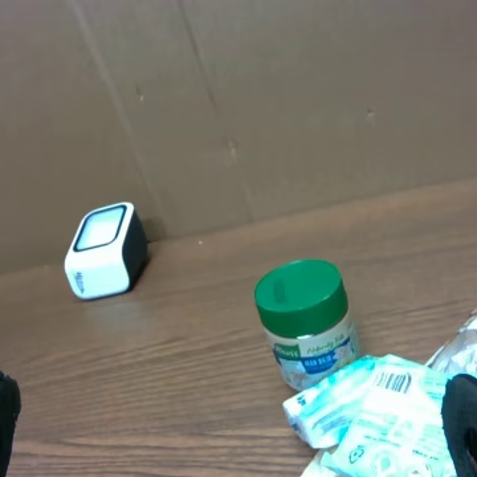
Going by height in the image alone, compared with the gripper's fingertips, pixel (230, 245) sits higher.
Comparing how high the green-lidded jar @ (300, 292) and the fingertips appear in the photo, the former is higher.
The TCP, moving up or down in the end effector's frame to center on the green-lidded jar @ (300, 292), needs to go 8.9 centimetres down.
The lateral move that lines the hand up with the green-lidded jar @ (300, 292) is 4.1 centimetres right.
